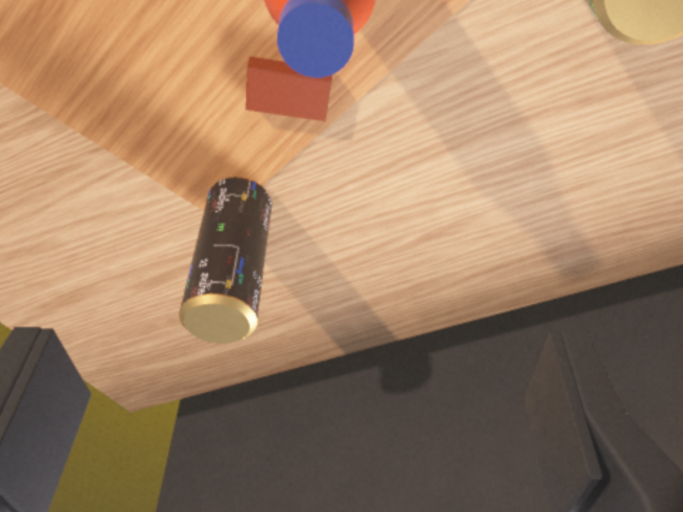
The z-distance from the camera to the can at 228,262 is 0.414 meters.
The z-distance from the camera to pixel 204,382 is 0.709 meters.
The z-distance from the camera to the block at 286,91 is 0.410 meters.
